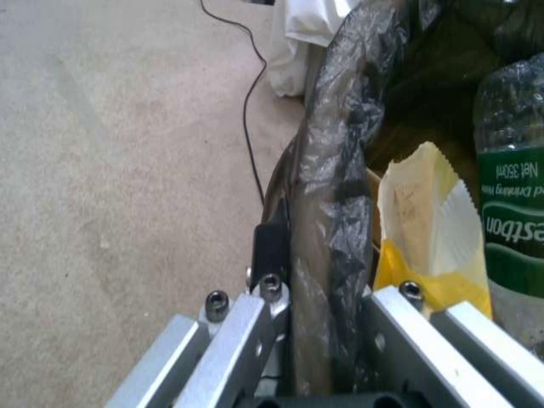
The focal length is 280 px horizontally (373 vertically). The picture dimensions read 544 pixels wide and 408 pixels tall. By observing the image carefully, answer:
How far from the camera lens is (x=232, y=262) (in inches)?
21.38

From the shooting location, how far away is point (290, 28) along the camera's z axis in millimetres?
681

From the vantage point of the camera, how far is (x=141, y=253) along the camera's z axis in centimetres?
52.3

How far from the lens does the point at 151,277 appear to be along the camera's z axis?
19.67 inches

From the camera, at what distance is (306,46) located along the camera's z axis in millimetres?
728

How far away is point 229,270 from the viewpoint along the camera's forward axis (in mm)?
533

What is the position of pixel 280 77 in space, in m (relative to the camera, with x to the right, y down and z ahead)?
(0.035, -0.294, 0.833)

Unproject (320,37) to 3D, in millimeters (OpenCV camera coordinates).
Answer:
(123, -305, 658)

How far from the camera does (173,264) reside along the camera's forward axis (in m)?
0.520

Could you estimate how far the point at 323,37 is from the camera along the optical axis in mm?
653

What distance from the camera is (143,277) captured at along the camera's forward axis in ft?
1.633
